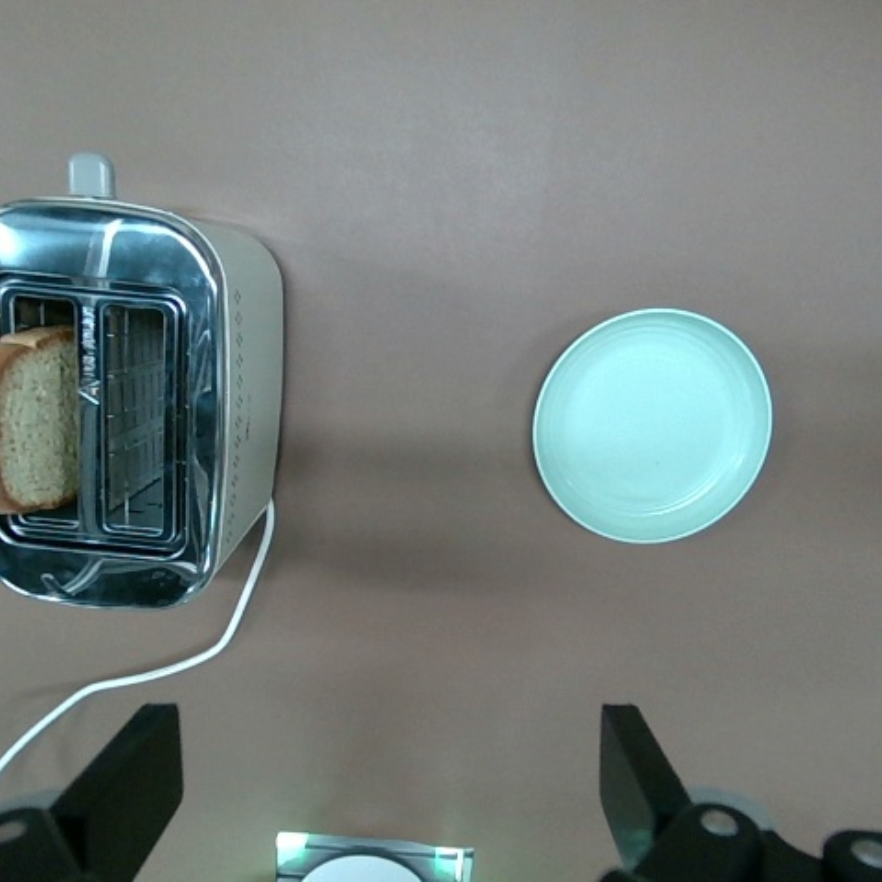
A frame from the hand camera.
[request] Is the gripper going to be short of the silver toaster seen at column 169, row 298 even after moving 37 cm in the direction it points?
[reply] No.
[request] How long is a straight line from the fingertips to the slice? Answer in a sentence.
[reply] The gap is 33.4 cm.
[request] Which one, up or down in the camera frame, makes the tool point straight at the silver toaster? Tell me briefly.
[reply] Up in the wrist-cam view.
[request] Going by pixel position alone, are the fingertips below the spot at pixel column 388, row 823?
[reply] No.
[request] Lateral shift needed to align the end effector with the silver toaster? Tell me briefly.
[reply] From here, 14.5 cm left.
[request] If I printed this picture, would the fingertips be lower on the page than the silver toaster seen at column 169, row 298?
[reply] Yes.
